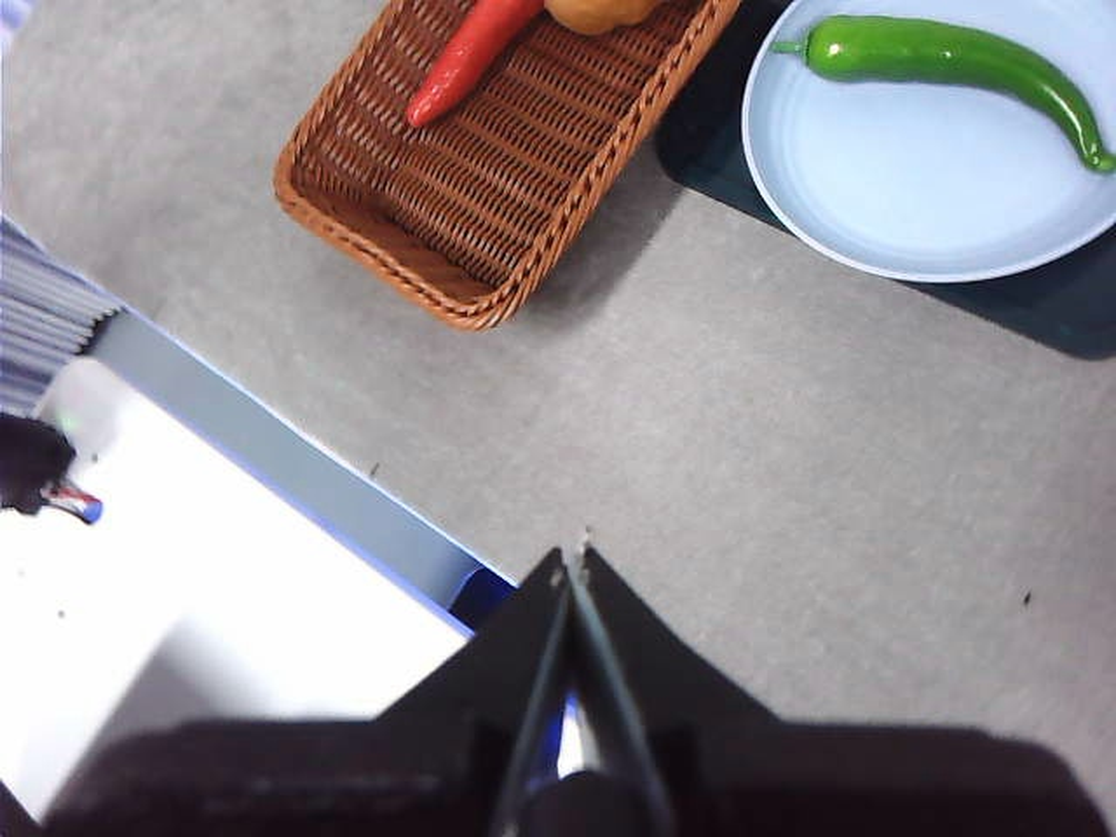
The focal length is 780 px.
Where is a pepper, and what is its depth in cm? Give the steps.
Pixel: (471, 44)
Edges: (450, 39), (485, 70)
Apparent size = √((485 - 450)² + (70 - 39)²) = 47 px
True size ≈ 2.7 cm
Depth = focal length · true size / apparent size = 780 · 2.7 / 47 = 44.8 cm
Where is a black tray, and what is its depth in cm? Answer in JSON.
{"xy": [1059, 304], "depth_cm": 36.7}
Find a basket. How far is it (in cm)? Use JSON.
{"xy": [459, 208], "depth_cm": 47.9}
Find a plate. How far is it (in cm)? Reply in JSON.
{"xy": [912, 182], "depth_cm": 40.2}
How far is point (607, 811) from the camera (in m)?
0.074
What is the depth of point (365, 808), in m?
0.053
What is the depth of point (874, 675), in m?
0.361
